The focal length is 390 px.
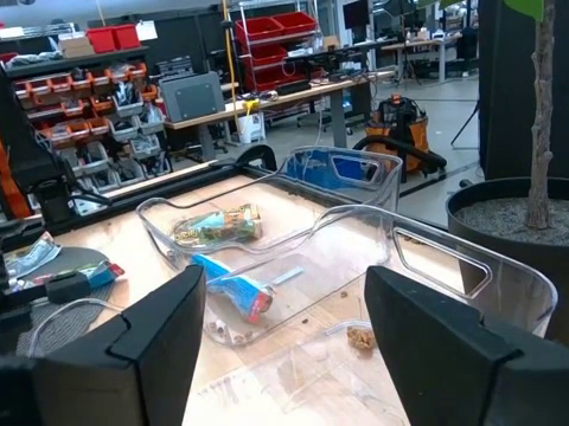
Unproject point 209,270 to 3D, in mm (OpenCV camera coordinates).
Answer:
(-84, 63, 417)

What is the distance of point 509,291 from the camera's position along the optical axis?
0.262 metres

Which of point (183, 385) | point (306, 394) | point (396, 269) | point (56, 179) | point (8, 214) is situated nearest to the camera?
point (183, 385)

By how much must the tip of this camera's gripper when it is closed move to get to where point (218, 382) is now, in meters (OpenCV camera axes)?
(-0.053, 0.115, 0.189)

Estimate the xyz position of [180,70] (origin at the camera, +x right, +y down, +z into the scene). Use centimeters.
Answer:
(-127.2, -174.2, 458.5)

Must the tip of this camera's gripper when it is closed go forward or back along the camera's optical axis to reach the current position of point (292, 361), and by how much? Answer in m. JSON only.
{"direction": "forward", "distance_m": 0.203}

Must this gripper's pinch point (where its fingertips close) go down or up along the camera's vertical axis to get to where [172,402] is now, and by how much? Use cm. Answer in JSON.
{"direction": "down", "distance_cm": 1.8}

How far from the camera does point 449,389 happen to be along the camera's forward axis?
0.073m

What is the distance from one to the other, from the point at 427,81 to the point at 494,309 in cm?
605.5

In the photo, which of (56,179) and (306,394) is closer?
(306,394)

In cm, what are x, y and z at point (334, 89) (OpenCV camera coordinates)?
(33.4, -84.2, 265.5)

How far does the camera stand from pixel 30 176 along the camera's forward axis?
59.1 cm

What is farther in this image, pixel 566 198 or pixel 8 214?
pixel 8 214

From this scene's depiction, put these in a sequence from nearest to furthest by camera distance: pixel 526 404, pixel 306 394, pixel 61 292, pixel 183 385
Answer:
pixel 526 404
pixel 183 385
pixel 306 394
pixel 61 292

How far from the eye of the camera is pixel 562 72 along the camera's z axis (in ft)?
3.728

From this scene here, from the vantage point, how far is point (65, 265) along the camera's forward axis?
515 mm

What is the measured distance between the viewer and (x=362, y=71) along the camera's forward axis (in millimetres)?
3119

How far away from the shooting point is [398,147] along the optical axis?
2697 millimetres

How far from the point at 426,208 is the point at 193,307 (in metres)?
2.438

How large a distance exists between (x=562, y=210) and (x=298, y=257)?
25.2cm

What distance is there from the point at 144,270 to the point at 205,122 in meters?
1.912

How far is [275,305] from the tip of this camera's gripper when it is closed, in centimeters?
27.5

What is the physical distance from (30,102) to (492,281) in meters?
2.214

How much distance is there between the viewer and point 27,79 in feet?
5.992

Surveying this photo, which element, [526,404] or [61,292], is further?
[61,292]

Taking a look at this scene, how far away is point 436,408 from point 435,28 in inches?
240.77

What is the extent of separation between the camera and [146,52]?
2055mm
